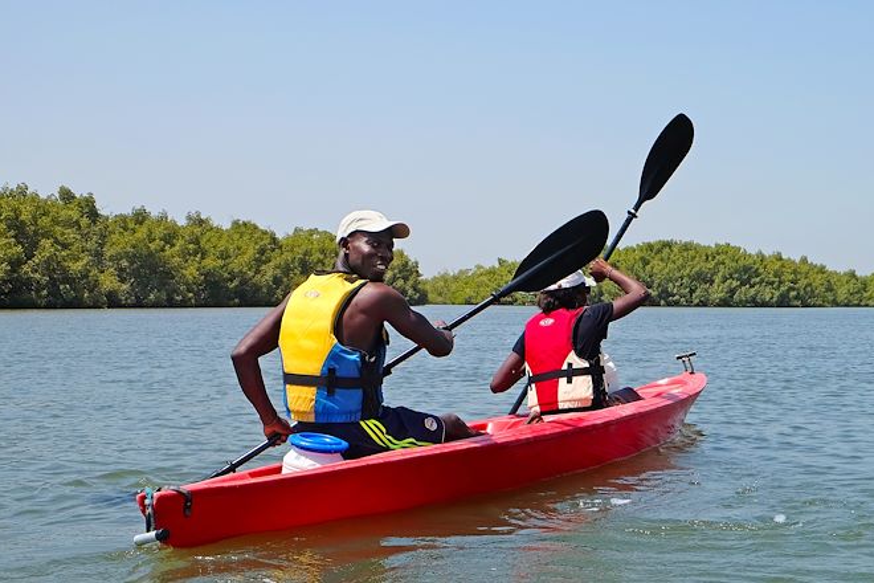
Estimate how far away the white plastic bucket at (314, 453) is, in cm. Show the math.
Edge pixels: (283, 456), (348, 446)
Real span ~ 36.4 cm
Span in the image = sqrt((348 - 283)**2 + (456 - 446)**2) = 66 px
Focal length ~ 1130 px
Depth = focal length * real span / span in the image = 1130 * 36.4 / 66 = 623.2 cm
